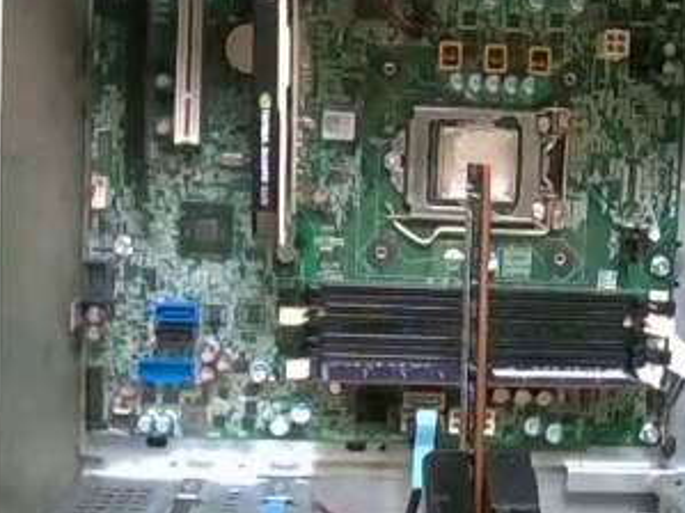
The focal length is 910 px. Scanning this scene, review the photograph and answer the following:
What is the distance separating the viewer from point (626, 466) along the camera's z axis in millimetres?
394

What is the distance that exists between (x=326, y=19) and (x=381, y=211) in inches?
3.23

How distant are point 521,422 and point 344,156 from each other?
0.443ft

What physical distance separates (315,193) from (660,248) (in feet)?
0.488

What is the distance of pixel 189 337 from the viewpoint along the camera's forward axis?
0.375m

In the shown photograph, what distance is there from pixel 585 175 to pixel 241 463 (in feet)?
0.632

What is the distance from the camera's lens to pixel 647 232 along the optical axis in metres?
0.371

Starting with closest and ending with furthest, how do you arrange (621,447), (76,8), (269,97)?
(269,97) < (76,8) < (621,447)

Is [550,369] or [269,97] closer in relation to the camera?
[269,97]

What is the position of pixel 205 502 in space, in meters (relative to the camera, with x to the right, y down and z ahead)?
(-0.055, 0.099, 0.369)

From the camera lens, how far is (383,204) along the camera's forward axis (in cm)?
37.6

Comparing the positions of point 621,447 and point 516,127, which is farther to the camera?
point 621,447

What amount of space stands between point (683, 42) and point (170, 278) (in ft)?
0.774

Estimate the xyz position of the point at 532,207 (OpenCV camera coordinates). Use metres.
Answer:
(0.079, -0.020, 0.371)

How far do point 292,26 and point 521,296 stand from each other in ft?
0.493

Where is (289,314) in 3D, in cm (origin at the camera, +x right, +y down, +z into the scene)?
(-2.0, 2.3, 36.3)

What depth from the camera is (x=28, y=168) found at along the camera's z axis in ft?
1.044

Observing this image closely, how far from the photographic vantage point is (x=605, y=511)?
0.404 metres

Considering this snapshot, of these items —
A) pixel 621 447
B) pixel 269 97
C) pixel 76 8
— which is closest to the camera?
pixel 269 97

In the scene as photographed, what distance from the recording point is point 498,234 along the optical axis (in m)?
0.378

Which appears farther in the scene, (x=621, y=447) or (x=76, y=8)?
(x=621, y=447)

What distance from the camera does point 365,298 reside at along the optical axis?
37.5 cm

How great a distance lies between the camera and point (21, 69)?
0.307 m
